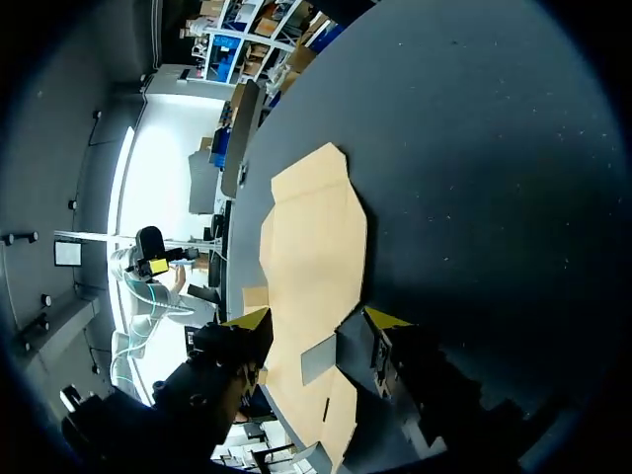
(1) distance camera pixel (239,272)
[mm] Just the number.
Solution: 592
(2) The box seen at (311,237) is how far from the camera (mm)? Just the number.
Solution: 229
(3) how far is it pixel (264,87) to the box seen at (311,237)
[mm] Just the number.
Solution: 2490
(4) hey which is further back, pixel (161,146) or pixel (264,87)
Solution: pixel (161,146)
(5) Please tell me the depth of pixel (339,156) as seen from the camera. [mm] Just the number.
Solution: 192
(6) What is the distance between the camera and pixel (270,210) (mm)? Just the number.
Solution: 370
